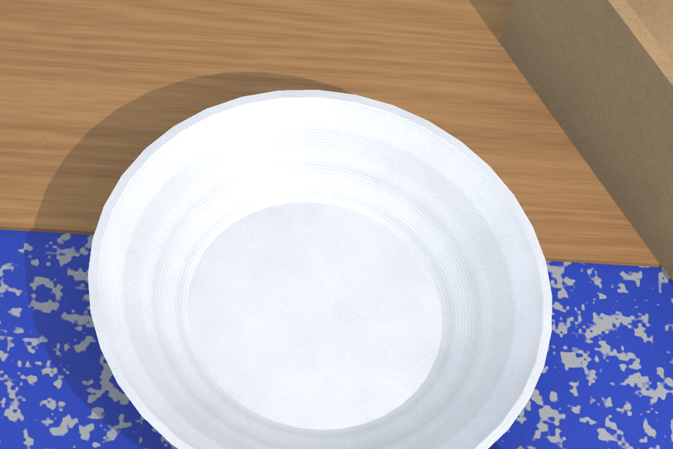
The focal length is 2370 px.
Does the gap between the lens and the surface at [267, 424] exceed 500mm? (Y/N) Y.
Is the plate near [319, 281] less than 400mm out from the lens? (Y/N) N.
So how far away from us is the surface at [168, 195] in this picture (millimeters)? 793
What's the depth to the surface at [489, 172] (millimeters)? 807
